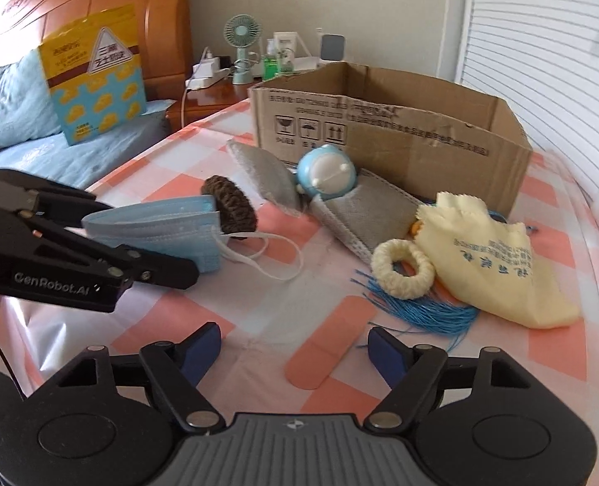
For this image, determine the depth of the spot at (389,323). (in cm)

Approximately 16.5 centimetres

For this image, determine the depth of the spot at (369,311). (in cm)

Approximately 17.2 centimetres

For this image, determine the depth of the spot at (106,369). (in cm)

Approximately 7.1 centimetres

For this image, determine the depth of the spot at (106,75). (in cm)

Approximately 54.9 centimetres

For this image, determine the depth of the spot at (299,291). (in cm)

Approximately 18.3 centimetres

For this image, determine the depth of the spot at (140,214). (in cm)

Approximately 15.9 centimetres

